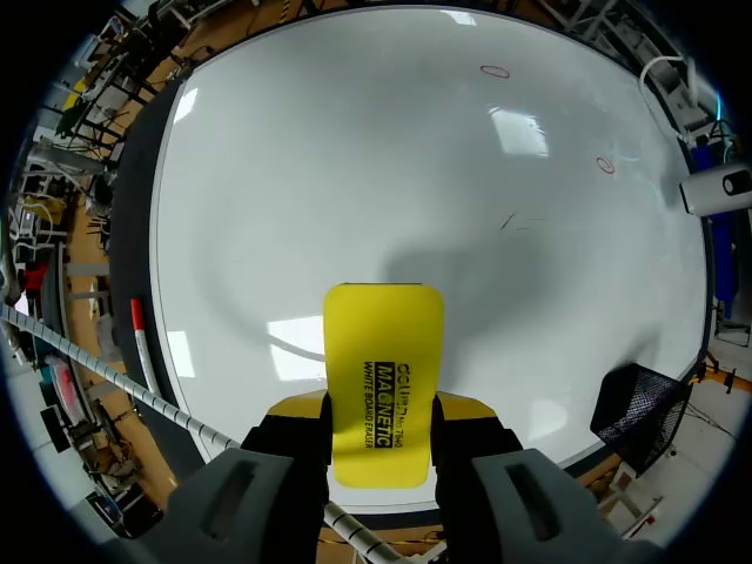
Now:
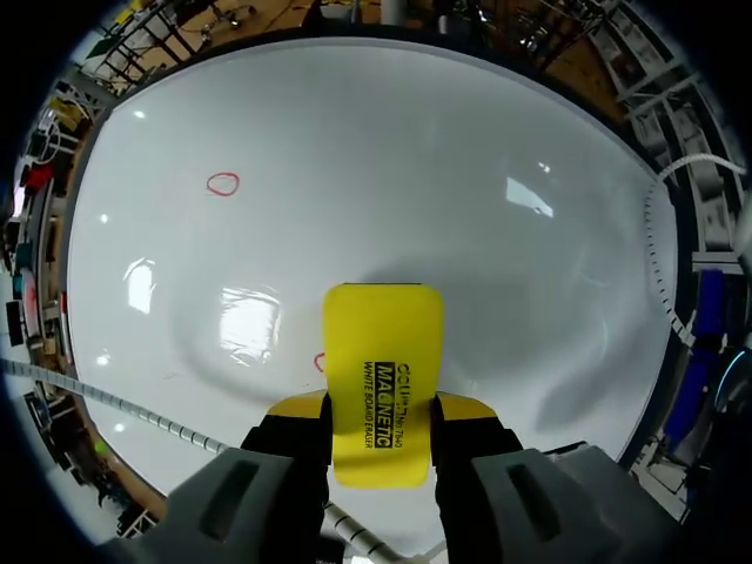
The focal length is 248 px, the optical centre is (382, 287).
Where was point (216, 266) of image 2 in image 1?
[526, 113]
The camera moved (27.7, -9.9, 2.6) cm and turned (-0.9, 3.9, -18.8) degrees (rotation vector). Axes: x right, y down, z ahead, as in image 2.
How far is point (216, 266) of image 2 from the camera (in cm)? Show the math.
Match in image 1: (526, 113)
Lens distortion: too large to triangulate
Depth ≈ 13.8 cm
